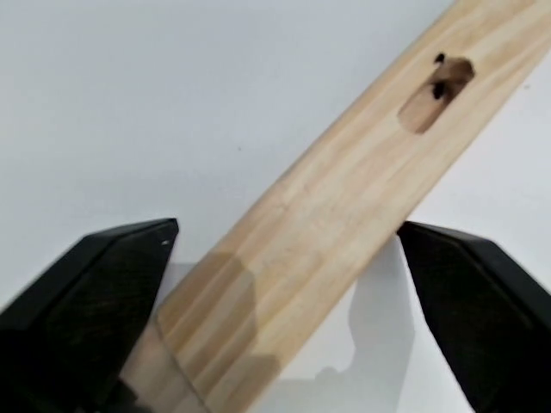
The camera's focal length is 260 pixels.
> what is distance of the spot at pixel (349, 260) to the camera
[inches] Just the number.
3.2
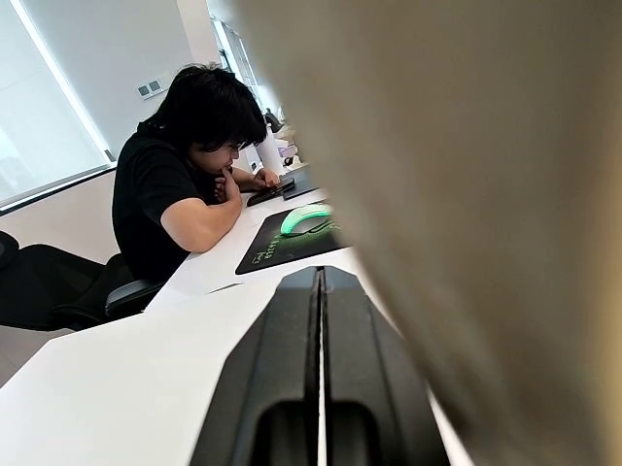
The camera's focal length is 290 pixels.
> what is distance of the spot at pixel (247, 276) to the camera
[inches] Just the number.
19.5
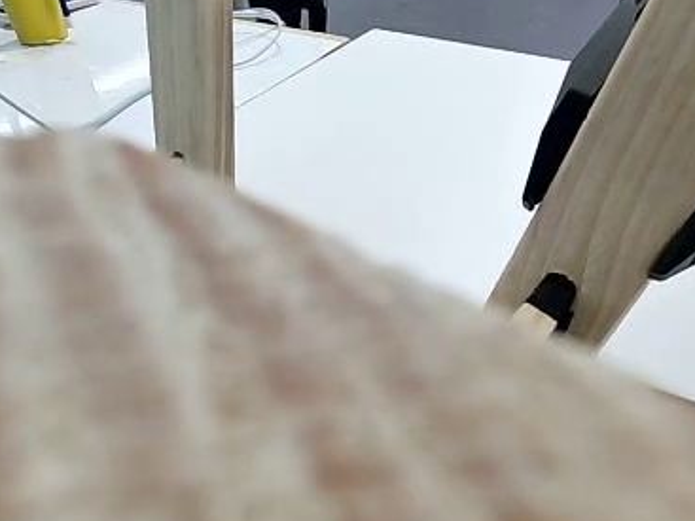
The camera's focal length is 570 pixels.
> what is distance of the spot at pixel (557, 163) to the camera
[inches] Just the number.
6.6
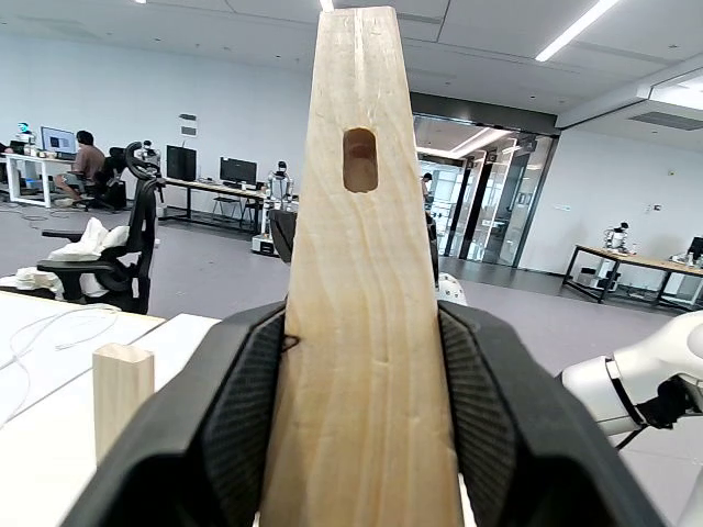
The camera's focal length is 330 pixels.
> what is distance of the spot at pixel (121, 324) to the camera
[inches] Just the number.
28.6
